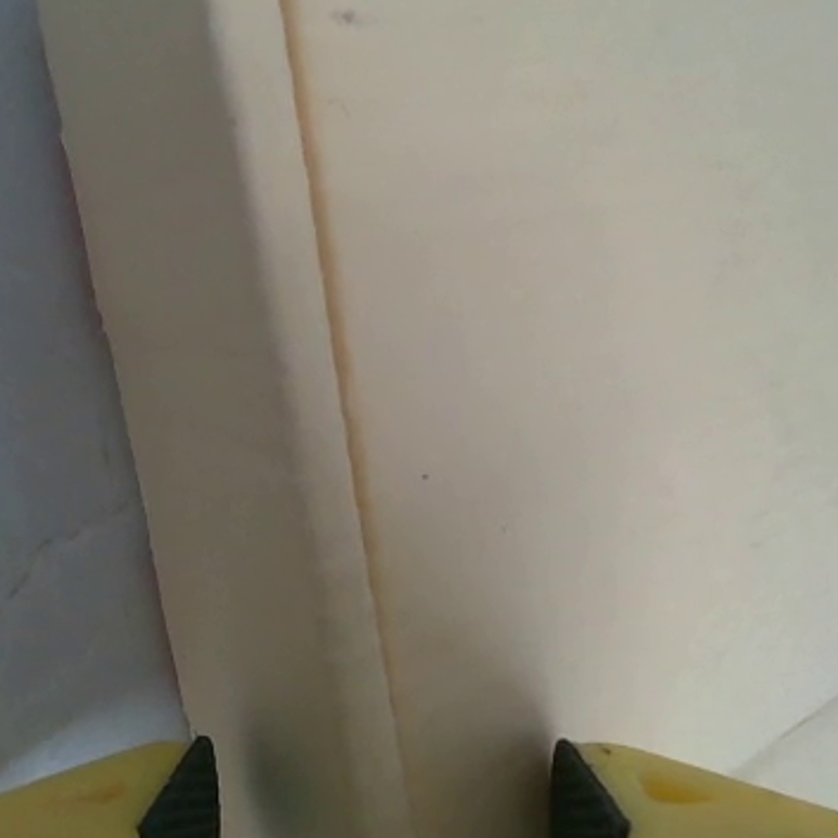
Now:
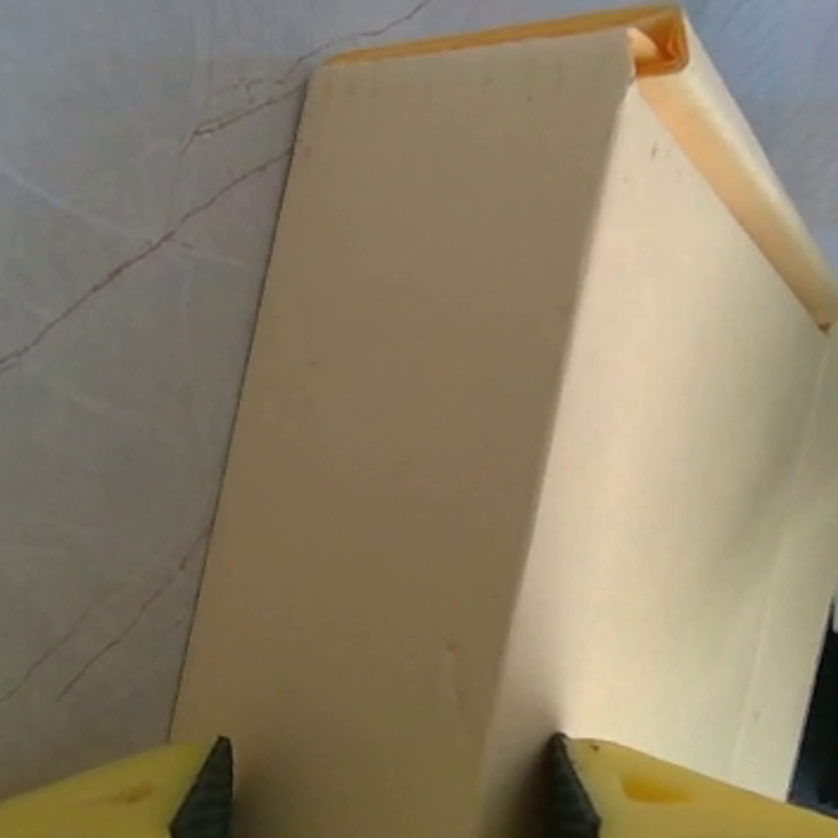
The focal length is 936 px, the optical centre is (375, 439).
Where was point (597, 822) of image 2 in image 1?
on the gripper
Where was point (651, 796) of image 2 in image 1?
on the gripper
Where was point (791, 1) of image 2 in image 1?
out of view
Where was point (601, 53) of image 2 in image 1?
out of view
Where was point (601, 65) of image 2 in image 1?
out of view
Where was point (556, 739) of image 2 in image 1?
on the gripper
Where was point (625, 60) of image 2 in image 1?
out of view
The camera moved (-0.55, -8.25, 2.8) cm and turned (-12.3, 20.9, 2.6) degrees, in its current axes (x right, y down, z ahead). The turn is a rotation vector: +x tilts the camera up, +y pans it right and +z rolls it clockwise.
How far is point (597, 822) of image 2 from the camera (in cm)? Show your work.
Same point in image 1: it moves with the camera, so can't triangulate
Depth ≈ 7.2 cm
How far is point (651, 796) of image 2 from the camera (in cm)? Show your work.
Same point in image 1: it moves with the camera, so can't triangulate
Depth ≈ 7.8 cm
